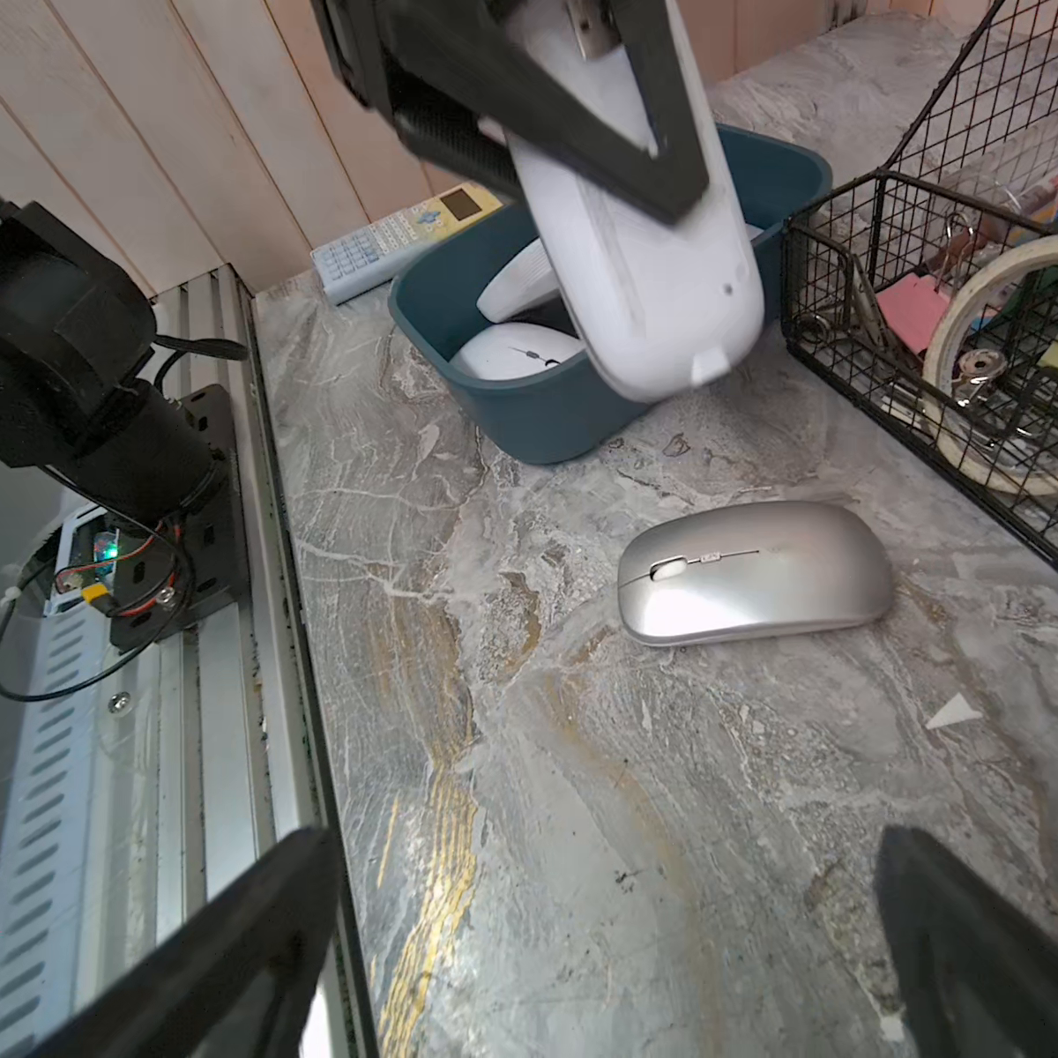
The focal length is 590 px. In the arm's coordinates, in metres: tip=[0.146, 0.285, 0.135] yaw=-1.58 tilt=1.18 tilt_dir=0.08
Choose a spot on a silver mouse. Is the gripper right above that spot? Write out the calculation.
Silver mouse: pixel (783, 567)
Spot straight below the gripper: (695, 962)
Offset right in the picture ≈ 0.047 m
Offset up in the picture ≈ 0.119 m
Picture right, in the arm's axes = (cos(yaw), sin(yaw)) = (cos(-1.58), sin(-1.58)) = (-0.009, -1.000)
Picture up, in the arm's axes = (-sin(yaw), cos(yaw)) = (1.000, -0.009)
Move = offset right × picture right + offset up × picture up = 0.047 × (-0.009, -1.000) + 0.119 × (1.000, -0.009) = (0.119, -0.048) m
Goal = tip + move = (0.146, 0.285) + (0.119, -0.048) = (0.265, 0.237) m
Length of the move = √(0.119² + (-0.048)²) = 0.128 m
Lined up (within 0.02 m)? 0.128 ≥ 0.02, so no
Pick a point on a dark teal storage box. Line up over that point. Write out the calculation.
Dark teal storage box: pixel (548, 416)
Spot straight below the gripper: (695, 962)
Offset right in the picture ≈ -0.052 m
Offset up in the picture ≈ 0.205 m
Picture right, in the arm's axes = (cos(yaw), sin(yaw)) = (cos(-1.58), sin(-1.58)) = (-0.009, -1.000)
Picture up, in the arm's axes = (-sin(yaw), cos(yaw)) = (1.000, -0.009)
Move = offset right × picture right + offset up × picture up = -0.052 × (-0.009, -1.000) + 0.205 × (1.000, -0.009) = (0.205, 0.050) m
Goal = tip + move = (0.146, 0.285) + (0.205, 0.050) = (0.351, 0.335) m
Length of the move = √(0.205² + 0.050²) = 0.211 m
Lined up before moving (within 0.02 m)? 0.211 ≥ 0.02, so no
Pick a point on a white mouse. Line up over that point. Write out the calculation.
White mouse: pixel (513, 350)
Spot straight below the gripper: (695, 962)
Offset right in the picture ≈ -0.086 m
Offset up in the picture ≈ 0.286 m
Picture right, in the arm's axes = (cos(yaw), sin(yaw)) = (cos(-1.58), sin(-1.58)) = (-0.009, -1.000)
Picture up, in the arm's axes = (-sin(yaw), cos(yaw)) = (1.000, -0.009)
Move = offset right × picture right + offset up × picture up = -0.086 × (-0.009, -1.000) + 0.286 × (1.000, -0.009) = (0.287, 0.083) m
Goal = tip + move = (0.146, 0.285) + (0.287, 0.083) = (0.433, 0.368) m
Length of the move = √(0.287² + 0.083²) = 0.299 m
Lined up before moving (within 0.02 m)? 0.299 ≥ 0.02, so no
